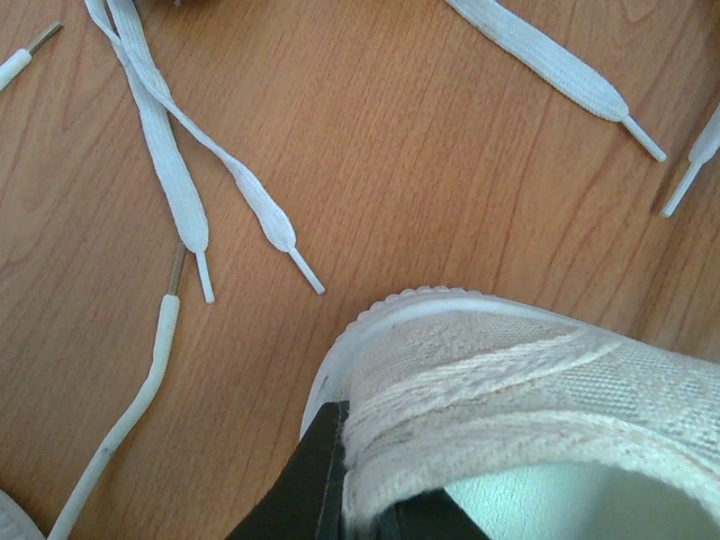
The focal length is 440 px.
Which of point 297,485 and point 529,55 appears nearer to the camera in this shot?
point 297,485

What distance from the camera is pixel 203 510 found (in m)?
0.146

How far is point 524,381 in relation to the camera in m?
0.072

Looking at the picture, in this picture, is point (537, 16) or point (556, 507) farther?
point (537, 16)

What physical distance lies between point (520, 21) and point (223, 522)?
19.7 centimetres

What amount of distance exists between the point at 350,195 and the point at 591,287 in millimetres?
84

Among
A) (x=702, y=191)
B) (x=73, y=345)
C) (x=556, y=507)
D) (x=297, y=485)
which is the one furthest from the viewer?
(x=73, y=345)

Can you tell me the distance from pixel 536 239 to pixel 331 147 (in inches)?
3.04

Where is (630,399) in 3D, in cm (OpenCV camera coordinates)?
(4.5, 2.1, 7.2)

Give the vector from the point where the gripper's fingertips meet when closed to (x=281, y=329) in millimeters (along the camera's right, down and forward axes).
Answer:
(-26, -15, 56)

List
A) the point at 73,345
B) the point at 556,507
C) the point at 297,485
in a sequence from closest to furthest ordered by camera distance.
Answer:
1. the point at 297,485
2. the point at 556,507
3. the point at 73,345

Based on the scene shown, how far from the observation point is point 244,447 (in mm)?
147

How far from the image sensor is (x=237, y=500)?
14.5 cm

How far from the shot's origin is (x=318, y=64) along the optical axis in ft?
0.540

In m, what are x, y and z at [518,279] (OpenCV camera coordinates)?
(0.052, 0.002, 0.142)

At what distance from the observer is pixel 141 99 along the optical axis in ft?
0.560

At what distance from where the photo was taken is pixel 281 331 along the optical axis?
151 millimetres

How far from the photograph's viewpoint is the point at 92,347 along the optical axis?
161 mm

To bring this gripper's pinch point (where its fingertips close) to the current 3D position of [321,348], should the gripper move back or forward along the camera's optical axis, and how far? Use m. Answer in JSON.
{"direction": "forward", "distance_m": 0.053}

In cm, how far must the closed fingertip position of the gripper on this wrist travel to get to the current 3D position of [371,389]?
2.3

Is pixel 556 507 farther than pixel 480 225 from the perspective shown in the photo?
No

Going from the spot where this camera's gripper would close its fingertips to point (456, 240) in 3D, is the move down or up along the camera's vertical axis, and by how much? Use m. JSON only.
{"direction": "up", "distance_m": 0.045}

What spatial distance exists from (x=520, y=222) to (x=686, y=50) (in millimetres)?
80

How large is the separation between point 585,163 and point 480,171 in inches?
1.33

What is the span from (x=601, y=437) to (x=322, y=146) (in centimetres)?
12.7

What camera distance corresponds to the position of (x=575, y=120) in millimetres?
147

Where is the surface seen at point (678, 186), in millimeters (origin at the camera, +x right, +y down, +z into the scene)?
(101, -27, 137)
